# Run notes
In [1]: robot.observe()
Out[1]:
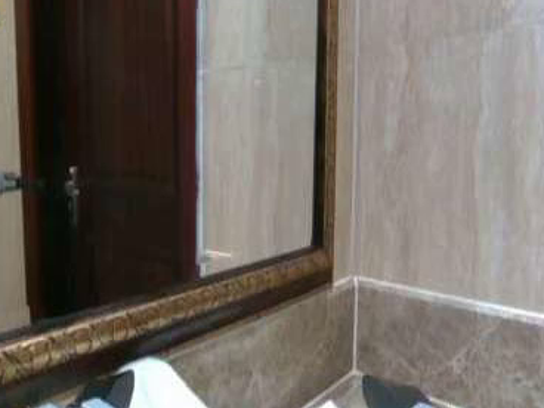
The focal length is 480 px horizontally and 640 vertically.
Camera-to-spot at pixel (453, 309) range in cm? 72.9cm
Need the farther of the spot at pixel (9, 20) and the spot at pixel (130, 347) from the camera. the spot at pixel (9, 20)
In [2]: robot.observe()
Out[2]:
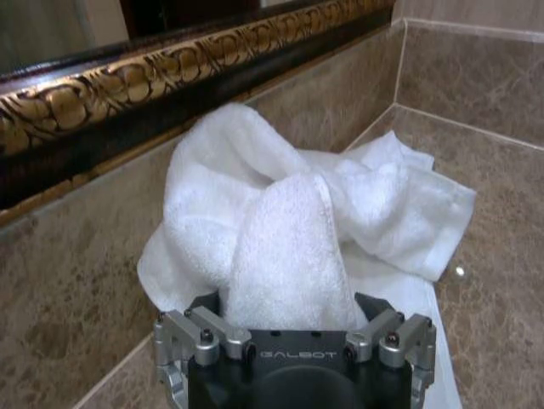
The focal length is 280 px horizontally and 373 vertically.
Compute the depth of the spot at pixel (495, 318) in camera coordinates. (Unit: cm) 24.4cm
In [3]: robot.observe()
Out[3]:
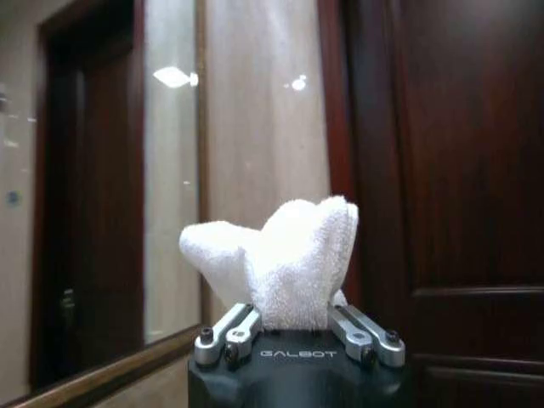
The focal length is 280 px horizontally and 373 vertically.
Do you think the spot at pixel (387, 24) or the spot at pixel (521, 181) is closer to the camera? the spot at pixel (521, 181)
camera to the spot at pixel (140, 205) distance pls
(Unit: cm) 112.2cm
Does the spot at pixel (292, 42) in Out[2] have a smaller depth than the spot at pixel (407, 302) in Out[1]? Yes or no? yes
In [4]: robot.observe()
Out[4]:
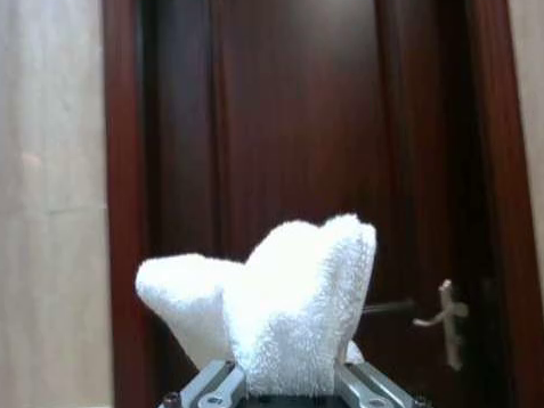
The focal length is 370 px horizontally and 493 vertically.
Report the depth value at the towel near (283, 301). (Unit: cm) 16.6cm
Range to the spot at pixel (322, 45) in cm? 87.2cm
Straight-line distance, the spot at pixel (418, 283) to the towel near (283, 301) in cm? 73.5cm
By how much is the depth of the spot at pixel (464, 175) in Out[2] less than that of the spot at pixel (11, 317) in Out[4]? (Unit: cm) 28.0cm
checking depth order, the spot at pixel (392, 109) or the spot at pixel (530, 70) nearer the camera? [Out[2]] the spot at pixel (530, 70)
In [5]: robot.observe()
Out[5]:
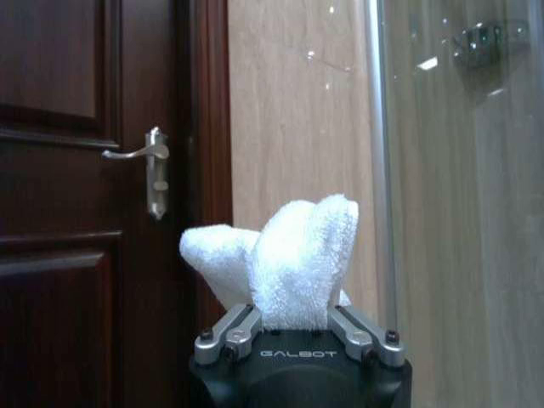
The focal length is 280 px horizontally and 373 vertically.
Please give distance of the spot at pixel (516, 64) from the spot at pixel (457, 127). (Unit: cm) 14.7cm
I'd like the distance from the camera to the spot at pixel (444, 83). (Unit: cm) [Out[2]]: 49.6cm
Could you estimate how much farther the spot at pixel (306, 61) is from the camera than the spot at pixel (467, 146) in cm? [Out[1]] 14.7cm
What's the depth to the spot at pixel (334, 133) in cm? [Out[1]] 74.8cm
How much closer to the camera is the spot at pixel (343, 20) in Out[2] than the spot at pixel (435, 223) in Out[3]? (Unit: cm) 47.6cm
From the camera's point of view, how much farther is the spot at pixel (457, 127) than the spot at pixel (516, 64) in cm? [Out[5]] 10.2cm
